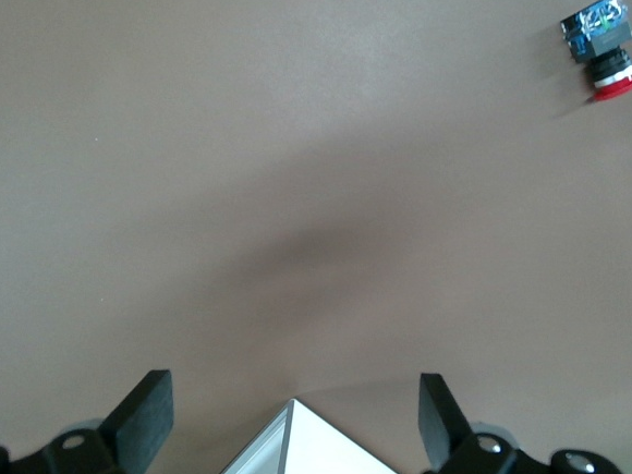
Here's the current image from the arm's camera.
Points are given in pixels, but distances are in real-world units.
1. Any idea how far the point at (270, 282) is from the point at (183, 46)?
235 mm
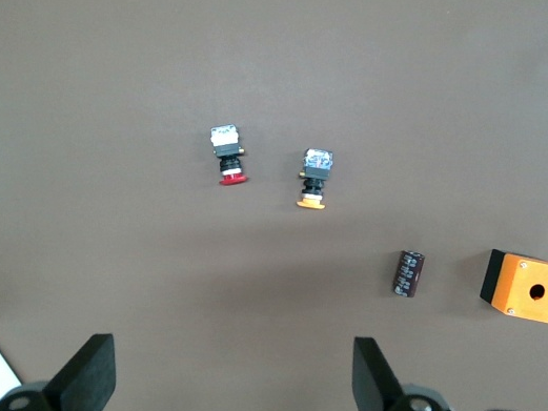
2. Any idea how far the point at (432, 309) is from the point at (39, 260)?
584 mm
